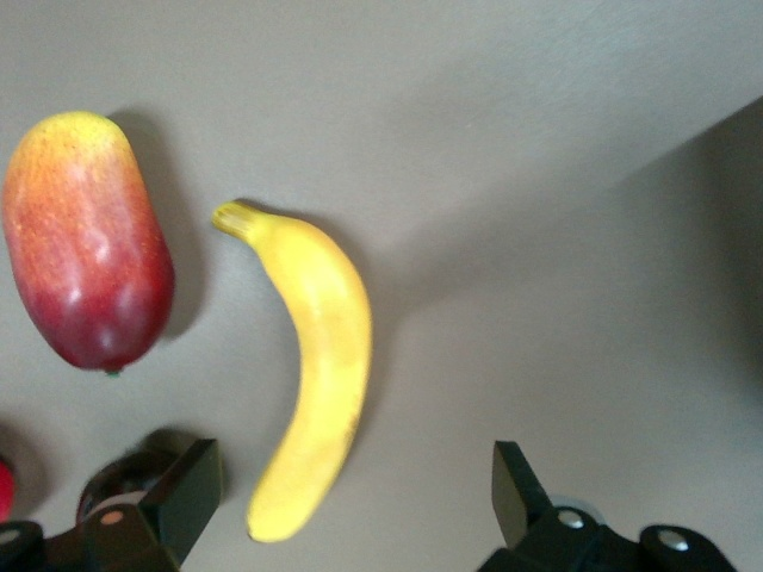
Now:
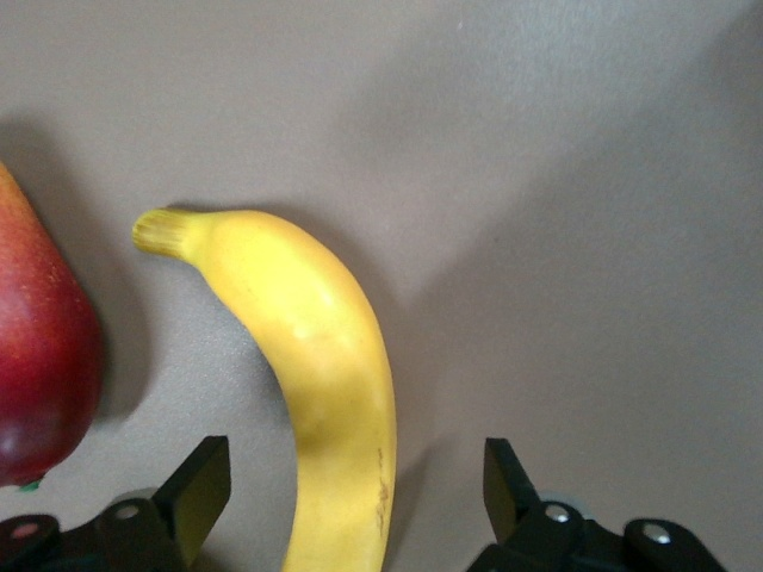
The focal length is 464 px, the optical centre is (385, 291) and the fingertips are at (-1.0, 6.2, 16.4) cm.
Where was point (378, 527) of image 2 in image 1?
[345, 442]
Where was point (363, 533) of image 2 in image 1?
[334, 445]
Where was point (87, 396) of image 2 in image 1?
[160, 321]
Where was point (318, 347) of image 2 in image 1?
[331, 323]
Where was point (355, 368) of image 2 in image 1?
[352, 342]
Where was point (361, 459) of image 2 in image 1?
[342, 400]
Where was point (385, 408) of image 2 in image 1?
[365, 369]
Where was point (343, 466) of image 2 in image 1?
[330, 402]
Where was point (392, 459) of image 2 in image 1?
[362, 403]
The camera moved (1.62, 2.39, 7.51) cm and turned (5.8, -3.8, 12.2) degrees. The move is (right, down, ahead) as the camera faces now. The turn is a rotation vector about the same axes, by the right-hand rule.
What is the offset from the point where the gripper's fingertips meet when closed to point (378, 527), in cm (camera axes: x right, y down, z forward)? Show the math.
In image 1: (345, 442)
Lens distortion: small
Corrected for the turn = (345, 442) rotated by (-5.8, 3.8, -12.2) degrees = (414, 497)
Shift in x = 414 - 378 = 36 px
Pixels from centre = 414 - 385 = 29 px
Depth = (focal length * move right - pixels from centre * move ahead) / shift = (464 * 1.62 - 29 * 7.51) / 36 = (751.68 - 217.79) / 36 = 533.89 / 36 = 14.8 cm
Right of the camera = (x - centre x) * depth / focal length = (378 - 385) * 14.8 / 464 = -0.2 cm
Down from the camera = (y - centre y) * depth / focal length = (527 - 291) * 14.8 / 464 = 7.5 cm
From the fingertips = (right, down, depth) - fingertips = (-0.2, 7.5, 14.8) - (-1.0, 6.2, 16.4) = (0.8, 1.3, -1.6) cm
Is that point where the fingertips would close? maybe
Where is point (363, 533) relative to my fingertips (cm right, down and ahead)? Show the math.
In image 1: (334, 445)
Lens distortion: small
Corrected for the turn = (334, 445) rotated by (-5.8, 3.8, -12.2) degrees = (403, 503)
Shift in x = 403 - 363 = 40 px
Pixels from centre = 403 - 385 = 18 px
Depth = (focal length * move right - pixels from centre * move ahead) / shift = (464 * 1.62 - 18 * 7.51) / 40 = (751.68 - 135.18) / 40 = 616.5 / 40 = 15.4 cm
Right of the camera = (x - centre x) * depth / focal length = (363 - 385) * 15.4 / 464 = -0.7 cm
Down from the camera = (y - centre y) * depth / focal length = (533 - 291) * 15.4 / 464 = 8.0 cm
From the fingertips = (right, down, depth) - fingertips = (-0.7, 8.0, 15.4) - (-1.0, 6.2, 16.4) = (0.3, 1.8, -1.0) cm
Is that point where the fingertips would close? no
